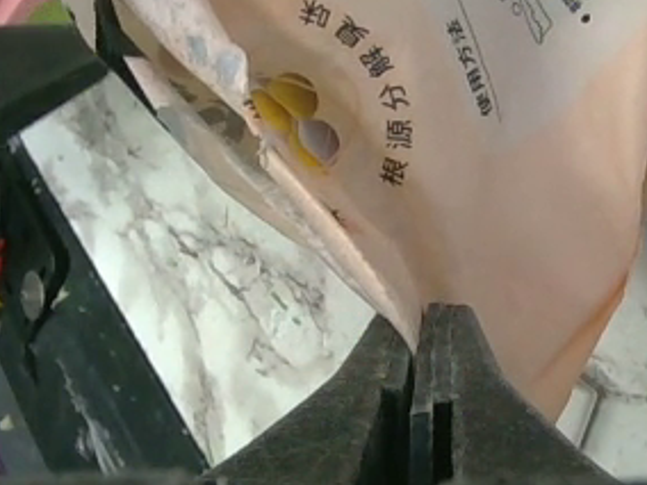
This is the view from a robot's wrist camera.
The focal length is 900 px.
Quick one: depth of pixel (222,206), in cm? Pixel (222,206) sits about 43.2 cm away.
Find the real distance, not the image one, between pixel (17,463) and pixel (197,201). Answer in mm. I get 257 mm.
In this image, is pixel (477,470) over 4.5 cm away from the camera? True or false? True
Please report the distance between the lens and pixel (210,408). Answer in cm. 44.0 cm, roughly.
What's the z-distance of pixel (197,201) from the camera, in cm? Depth: 44.8 cm.
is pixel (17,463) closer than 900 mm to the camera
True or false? True
